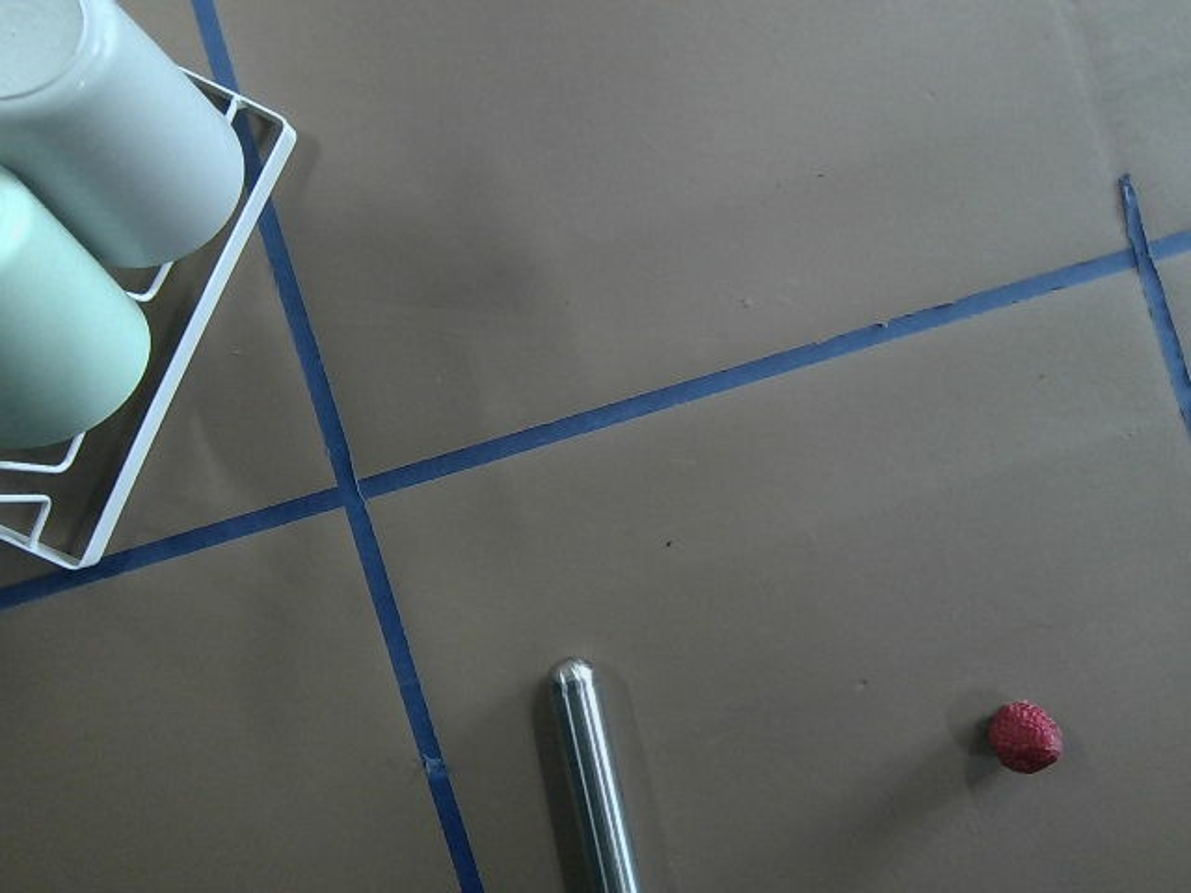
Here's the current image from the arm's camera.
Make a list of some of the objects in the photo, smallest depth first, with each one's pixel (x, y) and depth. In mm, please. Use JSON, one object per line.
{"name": "white cup", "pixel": [105, 129], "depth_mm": 263}
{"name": "light green cup", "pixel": [75, 346], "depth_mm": 288}
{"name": "red raspberry", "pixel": [1026, 739], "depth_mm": 391}
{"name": "silver metal rod", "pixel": [594, 780], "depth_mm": 392}
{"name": "white wire dish rack", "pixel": [69, 499], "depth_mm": 398}

